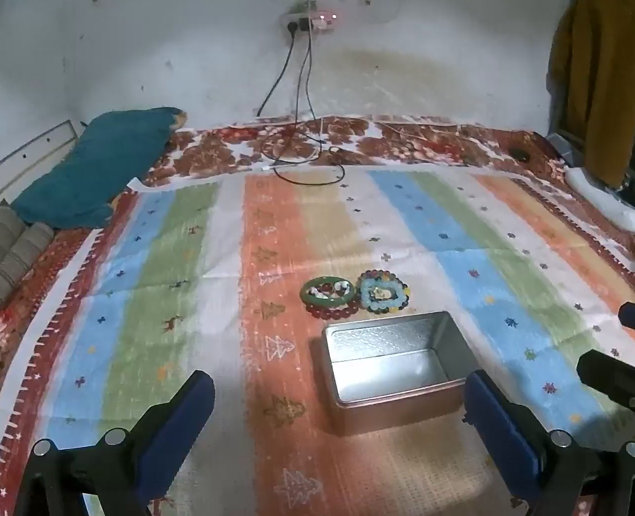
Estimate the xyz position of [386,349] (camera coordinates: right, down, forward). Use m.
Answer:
(0.078, 0.103, 0.331)

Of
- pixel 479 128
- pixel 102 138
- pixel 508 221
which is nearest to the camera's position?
pixel 508 221

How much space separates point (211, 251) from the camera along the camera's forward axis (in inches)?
20.08

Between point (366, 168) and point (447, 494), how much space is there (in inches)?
30.88

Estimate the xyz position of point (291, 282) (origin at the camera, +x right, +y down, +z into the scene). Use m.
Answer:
(-0.039, 0.035, 0.450)

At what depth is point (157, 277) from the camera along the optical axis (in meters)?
0.456

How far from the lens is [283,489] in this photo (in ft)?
0.695

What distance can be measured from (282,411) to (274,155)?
0.753 meters

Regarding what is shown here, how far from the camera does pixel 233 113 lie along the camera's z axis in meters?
1.025

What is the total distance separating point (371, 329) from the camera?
0.310 metres

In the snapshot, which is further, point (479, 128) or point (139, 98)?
point (479, 128)

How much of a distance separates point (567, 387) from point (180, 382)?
48.6 centimetres

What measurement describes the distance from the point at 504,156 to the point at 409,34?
23.33 inches

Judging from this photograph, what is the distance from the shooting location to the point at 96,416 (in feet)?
0.825

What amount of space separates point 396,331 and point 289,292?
17.1cm

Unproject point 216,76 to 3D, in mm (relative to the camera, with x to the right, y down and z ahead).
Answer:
(-368, -658, 926)

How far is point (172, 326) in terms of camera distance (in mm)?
375

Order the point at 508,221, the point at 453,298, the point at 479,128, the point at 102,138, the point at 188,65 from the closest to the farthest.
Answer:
the point at 453,298, the point at 508,221, the point at 102,138, the point at 188,65, the point at 479,128

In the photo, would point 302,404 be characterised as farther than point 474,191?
No

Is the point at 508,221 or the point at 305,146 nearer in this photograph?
the point at 508,221

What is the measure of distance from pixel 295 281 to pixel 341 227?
172mm

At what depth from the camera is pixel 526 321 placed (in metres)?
0.377

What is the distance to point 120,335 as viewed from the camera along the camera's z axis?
0.357m
